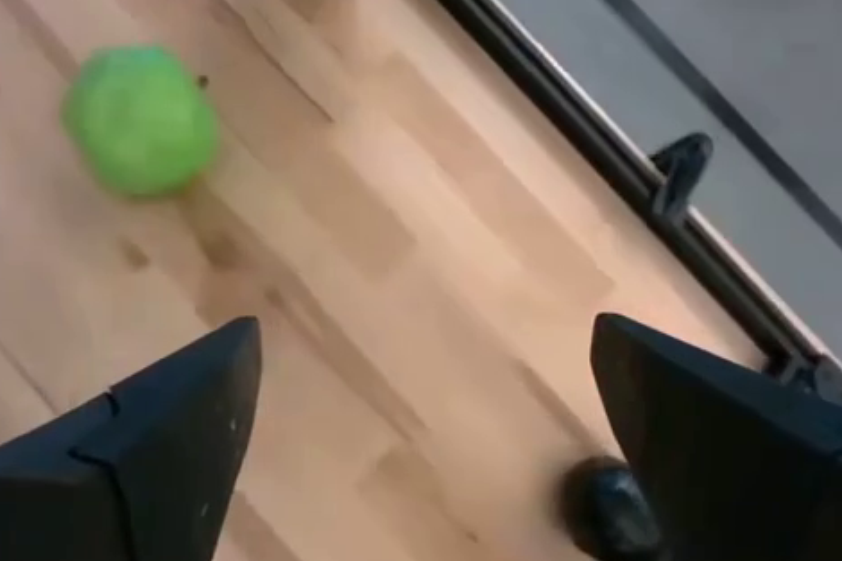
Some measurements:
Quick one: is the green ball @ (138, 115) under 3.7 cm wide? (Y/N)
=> N.
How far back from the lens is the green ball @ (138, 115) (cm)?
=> 28.5
